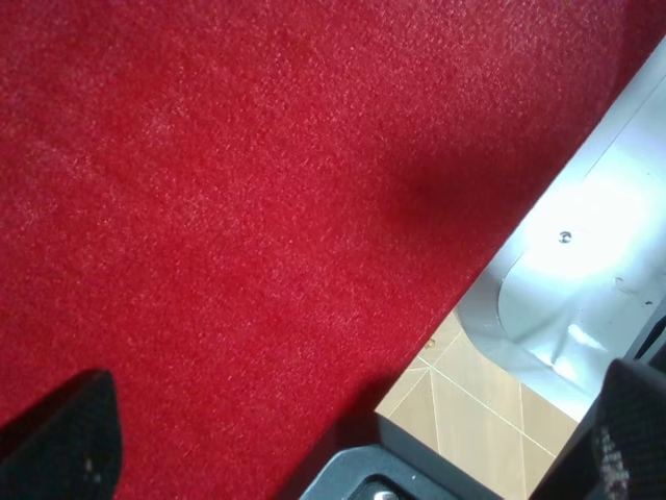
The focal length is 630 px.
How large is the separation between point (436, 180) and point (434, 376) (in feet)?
2.97

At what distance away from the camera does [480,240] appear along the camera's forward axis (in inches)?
11.46

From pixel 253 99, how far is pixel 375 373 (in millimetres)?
139

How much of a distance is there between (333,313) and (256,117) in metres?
0.10

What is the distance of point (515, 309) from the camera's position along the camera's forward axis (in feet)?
1.68

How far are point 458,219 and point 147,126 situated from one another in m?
0.14

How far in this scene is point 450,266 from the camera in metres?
0.29

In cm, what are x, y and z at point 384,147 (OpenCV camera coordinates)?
(2.3, -4.4, 28.3)

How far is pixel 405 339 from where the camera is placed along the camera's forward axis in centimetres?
30.0

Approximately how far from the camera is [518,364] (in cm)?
54.4

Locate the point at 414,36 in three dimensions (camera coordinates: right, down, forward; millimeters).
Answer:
(35, -89, 273)

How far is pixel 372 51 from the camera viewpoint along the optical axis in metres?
0.27

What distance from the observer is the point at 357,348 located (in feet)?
0.99

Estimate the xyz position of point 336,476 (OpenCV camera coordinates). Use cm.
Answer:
(0.2, 9.4, 26.0)

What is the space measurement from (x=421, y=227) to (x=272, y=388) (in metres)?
0.11

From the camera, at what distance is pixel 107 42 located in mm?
269

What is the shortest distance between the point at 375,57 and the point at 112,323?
16.9 cm

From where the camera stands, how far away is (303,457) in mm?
311
